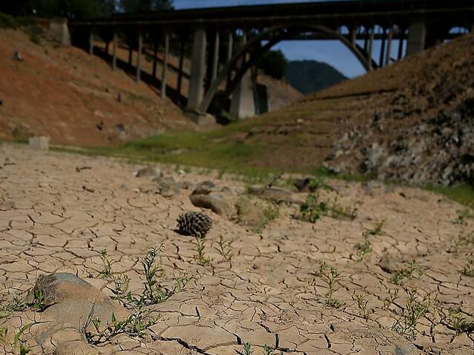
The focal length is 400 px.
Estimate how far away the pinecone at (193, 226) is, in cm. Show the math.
Edge pixels: (175, 224), (212, 224)
True size ≈ 37.8 cm
Size in the image = 212 − 175 = 37 px
Depth = focal length × true size ÷ size in the image = 400 × 37.8 ÷ 37 = 408.6 cm
